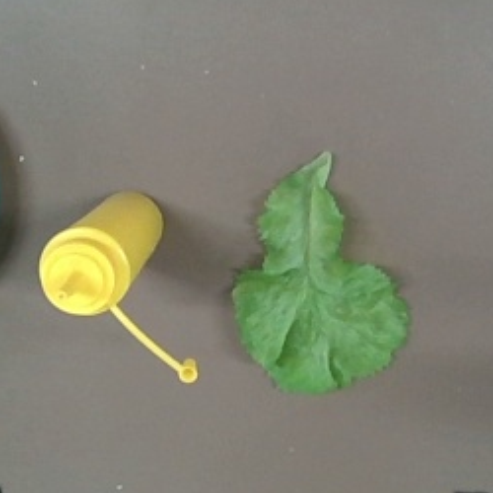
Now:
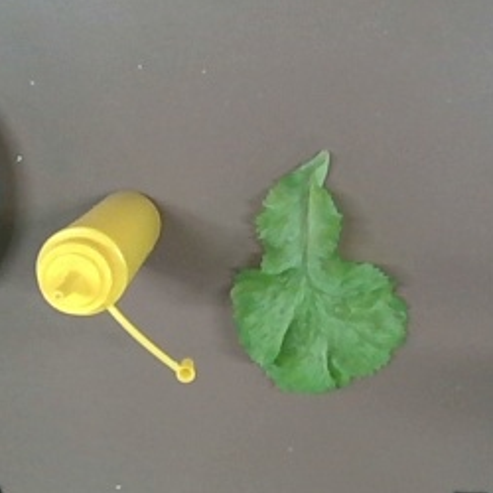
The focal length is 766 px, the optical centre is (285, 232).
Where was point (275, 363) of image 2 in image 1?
[276, 364]
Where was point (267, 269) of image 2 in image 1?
[269, 269]
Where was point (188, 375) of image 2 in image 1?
[190, 375]
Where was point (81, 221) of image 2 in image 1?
[84, 221]
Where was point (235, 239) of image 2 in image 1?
[237, 240]
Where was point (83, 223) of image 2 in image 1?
[86, 223]
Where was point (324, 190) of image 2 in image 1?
[326, 191]
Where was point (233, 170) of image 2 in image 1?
[235, 171]
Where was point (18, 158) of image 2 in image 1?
[21, 158]
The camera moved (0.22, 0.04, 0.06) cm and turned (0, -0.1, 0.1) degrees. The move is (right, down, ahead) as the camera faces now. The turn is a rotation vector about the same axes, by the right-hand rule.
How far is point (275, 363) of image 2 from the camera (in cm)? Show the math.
Same point in image 1: (276, 364)
Lens distortion: small
Corrected for the turn = (276, 364) rotated by (0, 0.1, -0.1) degrees = (278, 364)
Parallax in x = 278 − 275 = 3 px, too small to triangulate
Depth by eye ≈ 54.8 cm
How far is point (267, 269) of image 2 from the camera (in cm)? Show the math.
Same point in image 1: (269, 269)
Lens distortion: small
Corrected for the turn = (269, 269) rotated by (0, 0.1, -0.1) degrees = (270, 269)
Parallax in x = 270 − 267 = 3 px, too small to triangulate
Depth by eye ≈ 52.8 cm
